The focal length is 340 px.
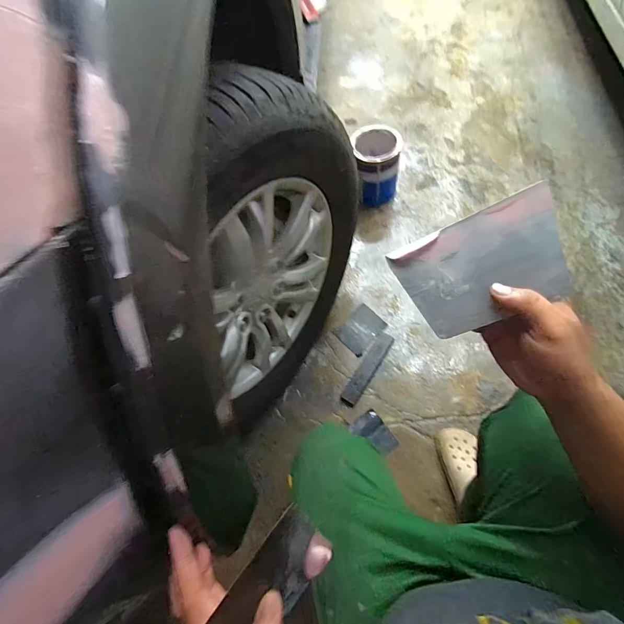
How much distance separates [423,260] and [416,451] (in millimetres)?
716

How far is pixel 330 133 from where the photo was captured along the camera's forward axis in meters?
0.584

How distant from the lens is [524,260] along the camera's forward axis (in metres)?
0.300

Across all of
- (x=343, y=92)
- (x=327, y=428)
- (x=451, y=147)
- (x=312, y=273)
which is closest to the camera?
(x=327, y=428)

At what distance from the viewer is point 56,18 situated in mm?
162

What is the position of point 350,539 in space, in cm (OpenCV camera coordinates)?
(6.0, 35.1, 52.3)

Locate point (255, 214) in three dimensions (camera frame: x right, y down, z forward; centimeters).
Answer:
(-9.4, -16.2, 56.1)

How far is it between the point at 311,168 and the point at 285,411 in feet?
2.143

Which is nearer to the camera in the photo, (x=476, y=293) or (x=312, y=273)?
(x=476, y=293)

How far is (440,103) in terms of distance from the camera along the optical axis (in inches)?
58.26

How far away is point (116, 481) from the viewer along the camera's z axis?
23.0cm

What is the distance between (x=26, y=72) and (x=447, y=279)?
0.318m

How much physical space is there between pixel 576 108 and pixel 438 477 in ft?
5.102

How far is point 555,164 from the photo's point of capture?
48.82 inches

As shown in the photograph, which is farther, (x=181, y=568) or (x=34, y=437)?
(x=181, y=568)

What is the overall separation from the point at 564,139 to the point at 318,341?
119.2 centimetres

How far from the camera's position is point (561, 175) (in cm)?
122.7

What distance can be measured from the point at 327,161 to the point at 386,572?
26.65 inches

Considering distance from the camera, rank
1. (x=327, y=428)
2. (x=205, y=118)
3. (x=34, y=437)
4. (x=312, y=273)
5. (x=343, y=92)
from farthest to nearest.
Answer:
(x=343, y=92) > (x=312, y=273) > (x=327, y=428) > (x=205, y=118) > (x=34, y=437)

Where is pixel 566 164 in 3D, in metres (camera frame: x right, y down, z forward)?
(0.924, -0.536, 1.229)

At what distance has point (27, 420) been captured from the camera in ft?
0.589

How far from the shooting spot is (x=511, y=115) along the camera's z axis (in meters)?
1.384

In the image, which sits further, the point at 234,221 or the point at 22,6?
the point at 234,221
